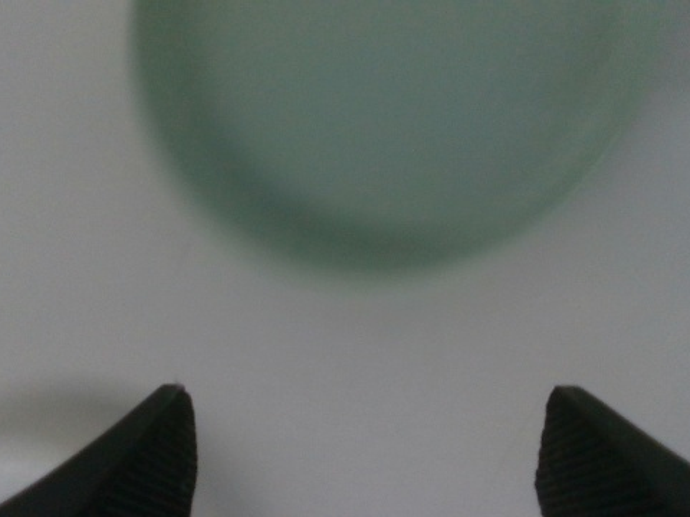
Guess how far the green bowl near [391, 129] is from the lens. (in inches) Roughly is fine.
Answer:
I'd estimate 9 inches.
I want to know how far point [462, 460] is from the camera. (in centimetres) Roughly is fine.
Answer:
The depth is 22 centimetres.
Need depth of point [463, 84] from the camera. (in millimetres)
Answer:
That's 237 millimetres.
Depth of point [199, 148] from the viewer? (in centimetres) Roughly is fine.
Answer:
Maybe 25 centimetres.
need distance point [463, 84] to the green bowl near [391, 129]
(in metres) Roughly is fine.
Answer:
I'd say 0.03 metres.
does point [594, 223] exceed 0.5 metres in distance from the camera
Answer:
nope
